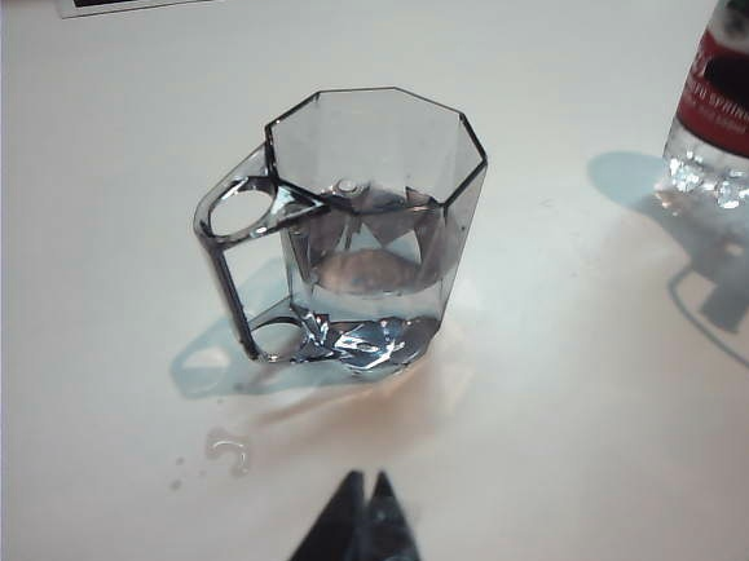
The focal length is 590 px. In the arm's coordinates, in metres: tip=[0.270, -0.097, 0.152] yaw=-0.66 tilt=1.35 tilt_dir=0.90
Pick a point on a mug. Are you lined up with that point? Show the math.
Mug: at (368, 226)
Spot straight below the gripper: below the image
Gap right in the image ~ -0.010 m
Gap up in the image ~ 0.105 m
Image right, in the arm's axes = (cos(yaw), sin(yaw)) = (cos(-0.66), sin(-0.66)) = (0.790, -0.613)
Image up, in the arm's axes = (-sin(yaw), cos(yaw)) = (0.613, 0.790)
Move = gap right * image right + gap up * image up = -0.010 * (0.790, -0.613) + 0.105 * (0.613, 0.790) = (0.056, 0.089) m
New position = tip + move = (0.270, -0.097) + (0.056, 0.089) = (0.326, -0.008) m
Length of the move = sqrt(0.056**2 + 0.089**2) = 0.105 m
Lined up (within 0.02 m)? 0.105 >= 0.02, so no
